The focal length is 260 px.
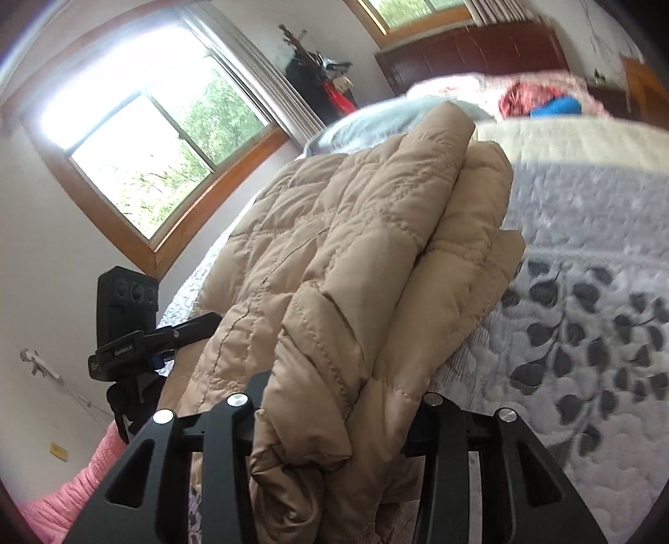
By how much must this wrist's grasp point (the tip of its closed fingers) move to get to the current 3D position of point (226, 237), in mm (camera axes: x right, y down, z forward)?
(-325, -174, 581)

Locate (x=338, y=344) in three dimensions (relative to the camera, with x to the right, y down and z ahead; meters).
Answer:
(0.001, 0.019, 0.076)

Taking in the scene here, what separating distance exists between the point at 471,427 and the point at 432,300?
47 millimetres

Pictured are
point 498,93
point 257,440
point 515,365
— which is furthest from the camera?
point 498,93

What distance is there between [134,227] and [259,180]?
0.89 m

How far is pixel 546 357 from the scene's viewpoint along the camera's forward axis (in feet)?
0.41

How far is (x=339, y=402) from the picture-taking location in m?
0.07

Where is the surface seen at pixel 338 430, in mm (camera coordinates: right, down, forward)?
(1, 45, 69)

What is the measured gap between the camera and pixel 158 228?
1.25 m

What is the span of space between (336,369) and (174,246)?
4.985 ft

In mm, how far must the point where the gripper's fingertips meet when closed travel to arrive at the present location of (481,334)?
117

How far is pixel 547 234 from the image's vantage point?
0.17m

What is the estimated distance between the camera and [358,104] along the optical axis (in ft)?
7.12

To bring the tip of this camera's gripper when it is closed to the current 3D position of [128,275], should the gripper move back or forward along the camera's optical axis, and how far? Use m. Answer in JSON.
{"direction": "forward", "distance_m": 0.051}

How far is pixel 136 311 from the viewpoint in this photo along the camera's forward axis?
0.19 metres

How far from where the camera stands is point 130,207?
1.11 meters

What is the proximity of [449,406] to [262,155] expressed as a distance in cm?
187.2

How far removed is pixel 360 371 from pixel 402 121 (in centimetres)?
80.9

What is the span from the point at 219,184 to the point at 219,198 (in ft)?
0.31

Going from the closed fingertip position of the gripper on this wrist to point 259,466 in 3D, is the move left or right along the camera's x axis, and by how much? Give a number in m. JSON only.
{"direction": "left", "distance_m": 0.023}

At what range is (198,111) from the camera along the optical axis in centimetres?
129.7

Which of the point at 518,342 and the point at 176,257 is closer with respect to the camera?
the point at 518,342

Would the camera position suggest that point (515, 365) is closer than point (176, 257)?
Yes

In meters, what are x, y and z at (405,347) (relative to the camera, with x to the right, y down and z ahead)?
(0.023, 0.021, 0.080)

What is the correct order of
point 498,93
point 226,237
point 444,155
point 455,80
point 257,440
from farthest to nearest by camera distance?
point 455,80 > point 498,93 > point 226,237 > point 444,155 > point 257,440

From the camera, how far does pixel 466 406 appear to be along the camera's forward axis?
0.457 feet

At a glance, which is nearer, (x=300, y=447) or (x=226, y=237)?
(x=300, y=447)
